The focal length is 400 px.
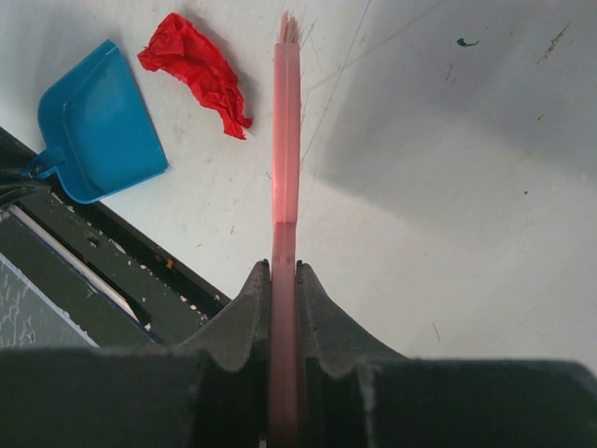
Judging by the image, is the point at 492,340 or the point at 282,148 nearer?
the point at 282,148

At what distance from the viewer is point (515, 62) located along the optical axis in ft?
0.779

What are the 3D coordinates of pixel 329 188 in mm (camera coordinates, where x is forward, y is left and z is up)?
(297, -23, 26)

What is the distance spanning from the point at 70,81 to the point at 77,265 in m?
0.189

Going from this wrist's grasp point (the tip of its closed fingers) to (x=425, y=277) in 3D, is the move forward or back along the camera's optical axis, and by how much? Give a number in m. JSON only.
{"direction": "forward", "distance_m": 0.130}

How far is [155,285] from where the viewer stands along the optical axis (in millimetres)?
383

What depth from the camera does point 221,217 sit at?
341mm

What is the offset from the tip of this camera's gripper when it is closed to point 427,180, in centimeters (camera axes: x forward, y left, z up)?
(11.9, -9.1, 4.6)

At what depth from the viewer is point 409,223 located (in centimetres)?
27.8

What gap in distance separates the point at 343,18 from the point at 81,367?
289mm

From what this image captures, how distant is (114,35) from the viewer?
35.8 cm

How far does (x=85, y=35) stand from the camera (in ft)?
1.223

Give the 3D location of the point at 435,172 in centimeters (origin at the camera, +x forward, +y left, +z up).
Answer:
(26.6, -9.0, 3.4)

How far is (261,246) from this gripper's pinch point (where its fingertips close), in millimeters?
182

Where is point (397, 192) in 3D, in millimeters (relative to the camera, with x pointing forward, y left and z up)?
(278, -68, 21)

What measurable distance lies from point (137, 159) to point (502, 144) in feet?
0.982

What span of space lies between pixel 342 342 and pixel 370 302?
0.228 meters

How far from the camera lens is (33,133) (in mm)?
426

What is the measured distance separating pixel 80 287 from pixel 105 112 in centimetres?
18.8

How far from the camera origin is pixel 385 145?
0.276 m

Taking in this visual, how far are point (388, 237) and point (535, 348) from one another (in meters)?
0.116

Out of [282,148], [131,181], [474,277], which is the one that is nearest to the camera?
[282,148]

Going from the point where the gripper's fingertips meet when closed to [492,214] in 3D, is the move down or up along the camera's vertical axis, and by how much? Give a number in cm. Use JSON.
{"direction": "up", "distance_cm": 2.3}

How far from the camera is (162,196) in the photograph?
36.4cm

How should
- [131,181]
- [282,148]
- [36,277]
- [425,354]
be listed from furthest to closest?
[36,277]
[131,181]
[425,354]
[282,148]

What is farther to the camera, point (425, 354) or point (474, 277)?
point (425, 354)

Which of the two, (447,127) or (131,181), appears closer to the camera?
(447,127)
